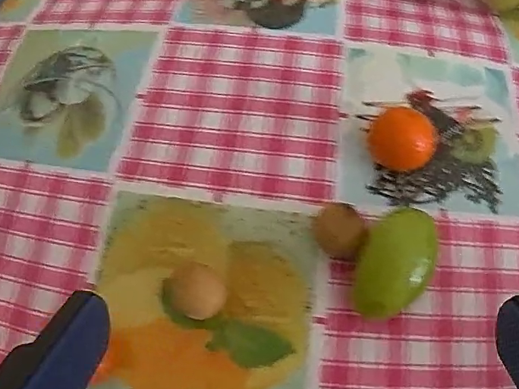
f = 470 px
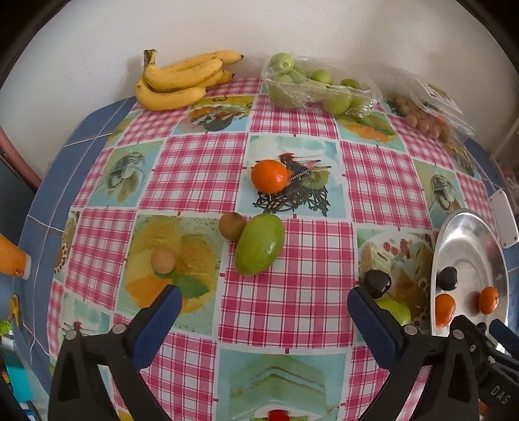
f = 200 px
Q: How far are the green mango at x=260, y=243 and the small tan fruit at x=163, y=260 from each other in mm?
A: 91 mm
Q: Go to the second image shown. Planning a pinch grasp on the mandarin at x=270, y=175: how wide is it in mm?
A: 36 mm
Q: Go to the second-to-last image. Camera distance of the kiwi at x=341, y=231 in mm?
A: 219 mm
